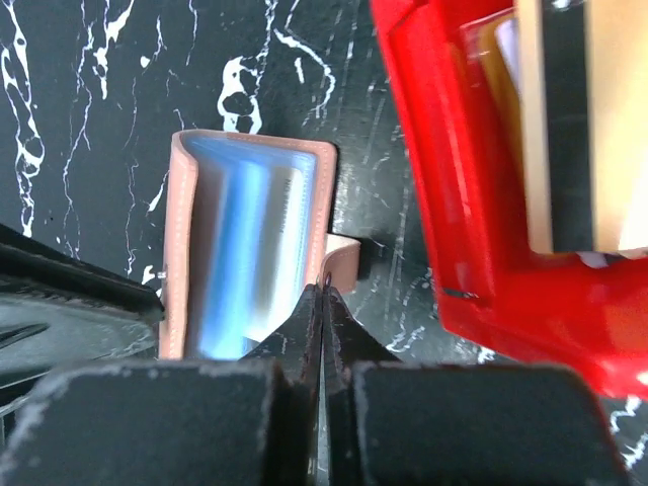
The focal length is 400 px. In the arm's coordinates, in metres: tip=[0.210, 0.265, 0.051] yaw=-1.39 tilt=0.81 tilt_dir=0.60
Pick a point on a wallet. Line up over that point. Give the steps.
Wallet: at (248, 240)
Going straight down, the gripper lands at: (355, 278)
Offset right in the image ~ -0.053 m
Offset up in the image ~ 0.016 m
Image right, in the arm's axes = (cos(yaw), sin(yaw)) = (cos(-1.39), sin(-1.39)) = (0.180, -0.984)
Image up, in the arm's axes = (-sin(yaw), cos(yaw)) = (0.984, 0.180)
Move = offset right * image right + offset up * image up = -0.053 * (0.180, -0.984) + 0.016 * (0.984, 0.180) = (0.006, 0.055) m
New position = tip + move = (0.210, 0.265) + (0.006, 0.055) = (0.216, 0.320) m
Distance to move = sqrt(0.006**2 + 0.055**2) = 0.055 m
Lined up before the move (within 0.02 m)? 0.055 >= 0.02, so no
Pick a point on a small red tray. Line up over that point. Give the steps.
Small red tray: at (532, 308)
Going straight down, the gripper lands at: (355, 278)
Offset right in the image ~ 0.070 m
Offset up in the image ~ 0.004 m
Image right, in the arm's axes = (cos(yaw), sin(yaw)) = (cos(-1.39), sin(-1.39)) = (0.180, -0.984)
Image up, in the arm's axes = (-sin(yaw), cos(yaw)) = (0.984, 0.180)
Move = offset right * image right + offset up * image up = 0.070 * (0.180, -0.984) + 0.004 * (0.984, 0.180) = (0.017, -0.068) m
New position = tip + move = (0.210, 0.265) + (0.017, -0.068) = (0.227, 0.197) m
Distance to move = sqrt(0.017**2 + (-0.068)**2) = 0.070 m
Lined up before the move (within 0.02 m)? 0.070 >= 0.02, so no
